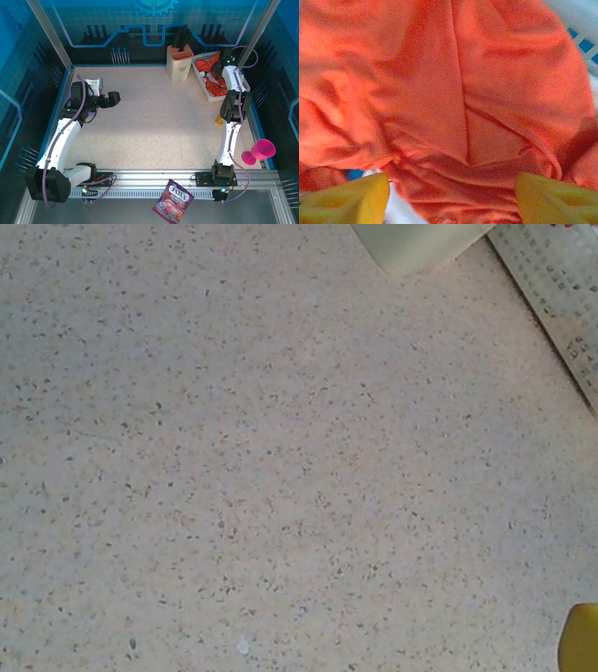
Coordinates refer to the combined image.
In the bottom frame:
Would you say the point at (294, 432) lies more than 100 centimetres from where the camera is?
No
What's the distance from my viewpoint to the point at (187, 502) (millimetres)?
The depth is 346 millimetres.
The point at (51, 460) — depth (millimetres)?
Approximately 314 millimetres.
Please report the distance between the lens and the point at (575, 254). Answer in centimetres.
Estimated at 54.0 centimetres.
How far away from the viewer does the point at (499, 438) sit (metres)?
It's about 0.515 metres away.
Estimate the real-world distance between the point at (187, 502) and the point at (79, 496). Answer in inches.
Approximately 2.5 inches.
